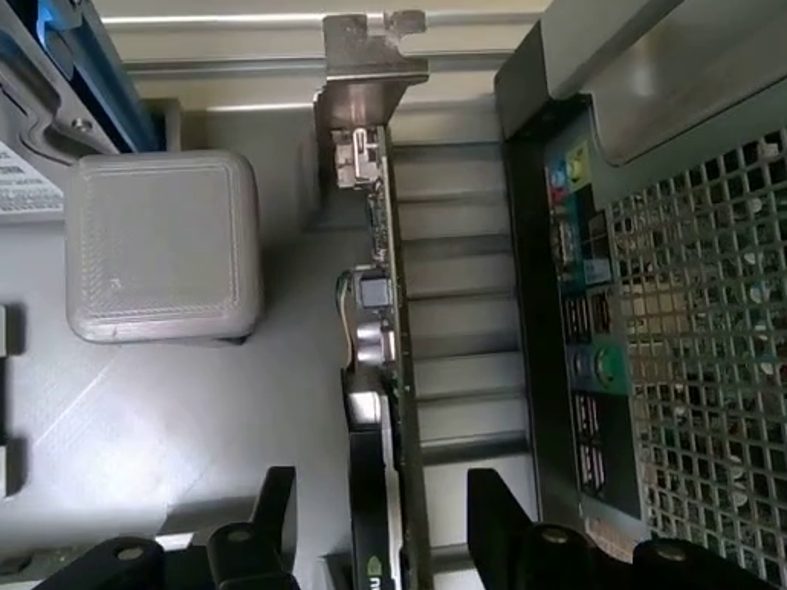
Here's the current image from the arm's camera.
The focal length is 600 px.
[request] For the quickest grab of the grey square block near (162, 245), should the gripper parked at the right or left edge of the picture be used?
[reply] left
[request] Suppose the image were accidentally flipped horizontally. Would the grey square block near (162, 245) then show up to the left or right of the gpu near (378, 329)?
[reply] right
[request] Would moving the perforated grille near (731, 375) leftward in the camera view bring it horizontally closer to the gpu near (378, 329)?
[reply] yes
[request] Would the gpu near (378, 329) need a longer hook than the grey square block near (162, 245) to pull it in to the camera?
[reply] yes
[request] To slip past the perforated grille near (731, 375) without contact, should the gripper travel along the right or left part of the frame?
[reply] left
